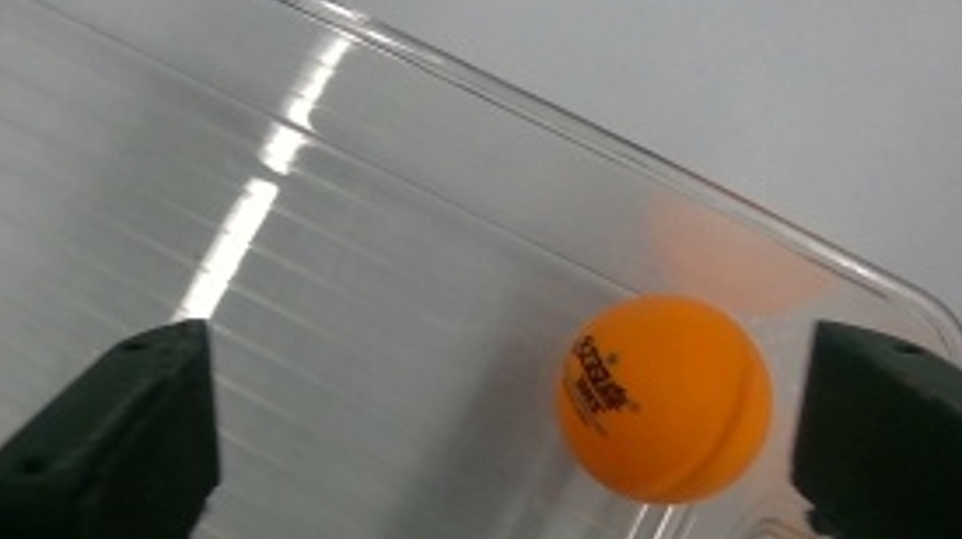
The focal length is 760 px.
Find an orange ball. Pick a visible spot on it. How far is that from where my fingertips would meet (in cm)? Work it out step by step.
Where the fingertips would meet: at (505, 365), depth ≈ 11.4 cm
Orange ball: at (666, 379), depth ≈ 13.4 cm
Ahead = object depth - fingertip depth = 13.4 - 11.4 = 2.0 cm
Right of the fingertips ≈ 3.0 cm
Down from the fingertips ≈ 0.4 cm
Total distance = √(ahead² + right² + down²) = √(2.0² + 3.0² + 0.4²) = 3.6 cm
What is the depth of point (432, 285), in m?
0.18
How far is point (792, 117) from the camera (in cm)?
18.1
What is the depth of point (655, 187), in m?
0.18
